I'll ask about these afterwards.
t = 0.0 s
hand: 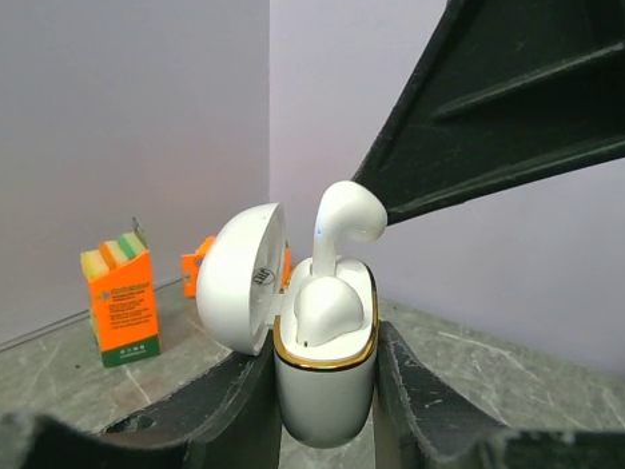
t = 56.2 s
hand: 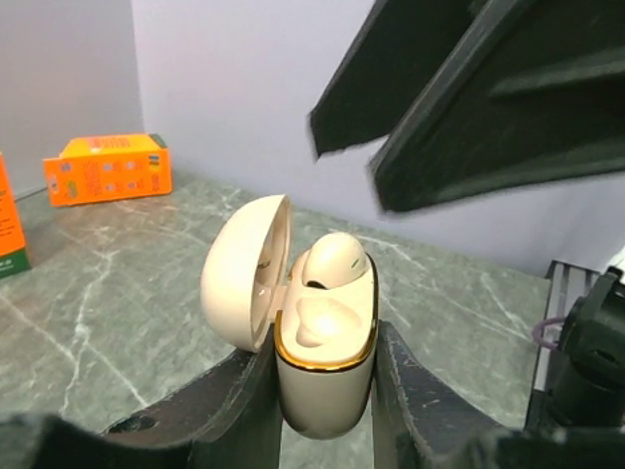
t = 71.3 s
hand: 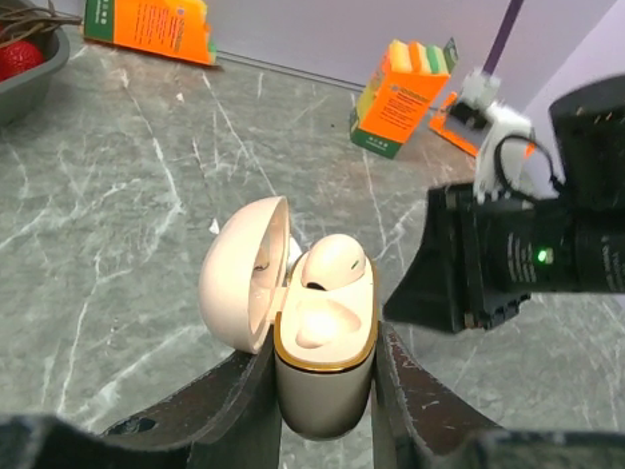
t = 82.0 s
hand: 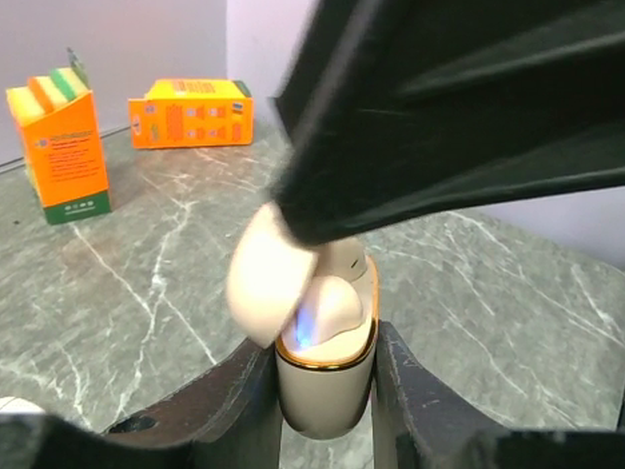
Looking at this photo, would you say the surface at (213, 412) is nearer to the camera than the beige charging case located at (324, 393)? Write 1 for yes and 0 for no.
1
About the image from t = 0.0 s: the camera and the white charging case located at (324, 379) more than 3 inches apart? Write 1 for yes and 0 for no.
1
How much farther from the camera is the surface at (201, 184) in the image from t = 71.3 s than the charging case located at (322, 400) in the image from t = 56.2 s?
16.9 inches
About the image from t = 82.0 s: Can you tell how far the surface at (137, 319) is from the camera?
approx. 19.0 inches
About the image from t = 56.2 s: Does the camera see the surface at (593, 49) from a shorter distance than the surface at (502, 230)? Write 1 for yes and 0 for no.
1
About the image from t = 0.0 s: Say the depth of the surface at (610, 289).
approx. 25.3 inches
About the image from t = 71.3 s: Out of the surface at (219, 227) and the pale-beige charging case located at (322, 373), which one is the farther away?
the surface at (219, 227)
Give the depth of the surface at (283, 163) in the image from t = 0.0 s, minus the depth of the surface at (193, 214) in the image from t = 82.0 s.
12.5 inches
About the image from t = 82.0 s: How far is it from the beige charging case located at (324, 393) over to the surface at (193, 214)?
approx. 21.1 inches
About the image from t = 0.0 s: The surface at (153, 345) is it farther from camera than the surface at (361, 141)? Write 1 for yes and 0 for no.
0
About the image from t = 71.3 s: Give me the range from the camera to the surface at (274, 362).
approx. 4.7 inches
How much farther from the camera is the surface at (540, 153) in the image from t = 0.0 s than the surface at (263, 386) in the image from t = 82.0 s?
1.1 inches
